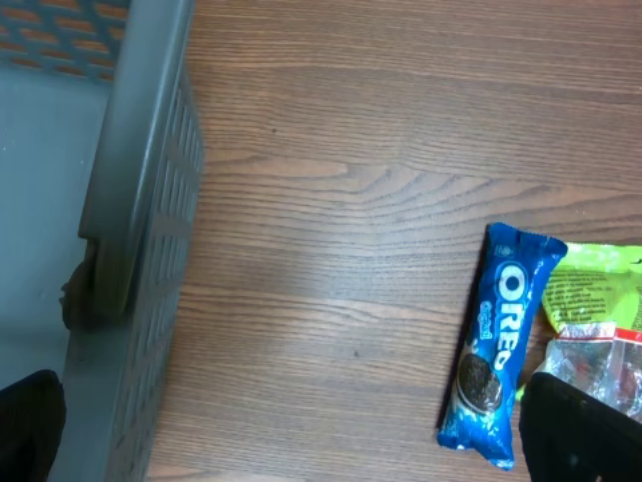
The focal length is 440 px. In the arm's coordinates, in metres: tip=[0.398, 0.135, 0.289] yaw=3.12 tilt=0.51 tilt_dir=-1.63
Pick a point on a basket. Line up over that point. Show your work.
Basket: pixel (31, 141)
Where the gripper would land: (279, 297)
Gap right in the picture ~ -0.221 m
Gap up in the picture ~ 0.135 m
Picture right, in the arm's axes = (cos(yaw), sin(yaw)) = (cos(3.12), sin(3.12)) = (-1.000, 0.022)
Picture up, in the arm's axes = (-sin(yaw), cos(yaw)) = (-0.022, -1.000)
Move = gap right * picture right + gap up * picture up = -0.221 * (-1.000, 0.022) + 0.135 * (-0.022, -1.000) = (0.218, -0.140) m
New position = tip + move = (0.398, 0.135) + (0.218, -0.140) = (0.616, -0.005) m
Distance to move = sqrt(0.218**2 + (-0.140)**2) = 0.259 m
Lined up before moving (within 0.02 m)? 0.259 >= 0.02, so no
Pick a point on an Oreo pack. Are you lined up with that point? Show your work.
Oreo pack: pixel (523, 253)
Where the gripper would land: (279, 297)
Gap right in the picture ~ 0.206 m
Gap up in the picture ~ 0.040 m
Picture right, in the arm's axes = (cos(yaw), sin(yaw)) = (cos(3.12), sin(3.12)) = (-1.000, 0.022)
Picture up, in the arm's axes = (-sin(yaw), cos(yaw)) = (-0.022, -1.000)
Move = gap right * picture right + gap up * picture up = 0.206 * (-1.000, 0.022) + 0.040 * (-0.022, -1.000) = (-0.207, -0.035) m
New position = tip + move = (0.398, 0.135) + (-0.207, -0.035) = (0.191, 0.100) m
Distance to move = sqrt((-0.207)**2 + (-0.035)**2) = 0.210 m
Lined up (within 0.02 m)? 0.210 >= 0.02, so no
